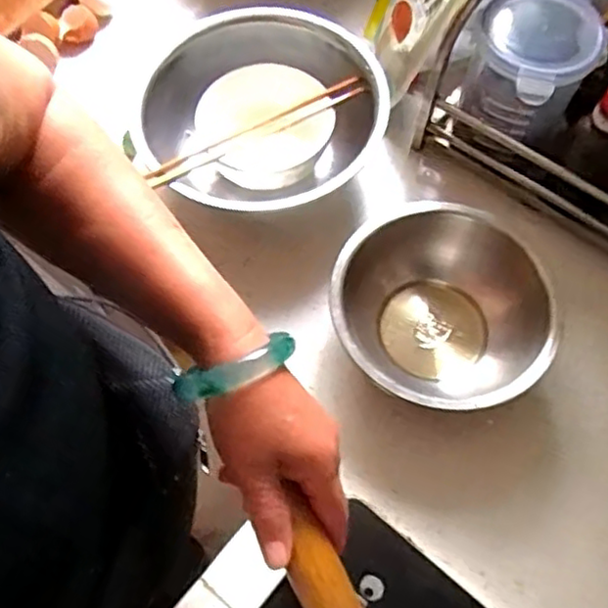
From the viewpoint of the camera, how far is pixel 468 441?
0.577m

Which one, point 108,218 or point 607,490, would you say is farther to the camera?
point 607,490

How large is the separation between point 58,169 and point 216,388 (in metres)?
0.149

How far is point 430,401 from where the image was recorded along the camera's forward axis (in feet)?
1.670

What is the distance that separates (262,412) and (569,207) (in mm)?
388

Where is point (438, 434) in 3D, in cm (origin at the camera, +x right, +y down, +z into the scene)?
(11.1, 10.8, 58.0)

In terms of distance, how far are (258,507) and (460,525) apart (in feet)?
0.767

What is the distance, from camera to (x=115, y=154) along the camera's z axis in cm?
39.6

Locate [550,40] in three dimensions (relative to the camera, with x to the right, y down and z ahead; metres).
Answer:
(0.204, -0.219, 0.566)

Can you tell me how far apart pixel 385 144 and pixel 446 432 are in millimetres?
289

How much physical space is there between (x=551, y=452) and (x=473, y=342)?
106mm

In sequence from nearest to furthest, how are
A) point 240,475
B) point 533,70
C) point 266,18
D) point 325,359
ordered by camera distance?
point 240,475
point 533,70
point 325,359
point 266,18

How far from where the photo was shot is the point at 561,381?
1.944 ft

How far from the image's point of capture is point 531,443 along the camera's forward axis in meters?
0.574

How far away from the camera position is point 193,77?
660 mm

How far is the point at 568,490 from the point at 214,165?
1.337ft

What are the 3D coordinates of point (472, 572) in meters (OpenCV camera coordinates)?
(0.124, 0.198, 0.522)

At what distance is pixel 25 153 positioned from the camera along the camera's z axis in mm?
353

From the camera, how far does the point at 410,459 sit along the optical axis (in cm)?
56.7

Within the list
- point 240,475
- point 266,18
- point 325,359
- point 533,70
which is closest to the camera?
point 240,475

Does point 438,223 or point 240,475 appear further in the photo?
point 438,223

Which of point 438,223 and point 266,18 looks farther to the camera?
point 266,18

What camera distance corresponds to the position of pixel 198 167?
63.6cm
